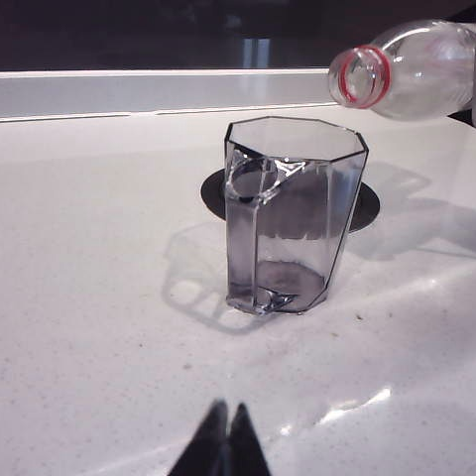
<question>How far in front of the end effector tip, along its axis, is the bottle seen at (412,74) (centimeters)? Tell me briefly.</question>
<answer>Around 20.3 cm forward.</answer>
<question>Move the jaws to point at the bottle seen at (412,74): how far each way (centimeters)? Answer in a sentence.</question>
<answer>Move 8.5 cm right and 3.7 cm up to align with the bottle seen at (412,74).</answer>
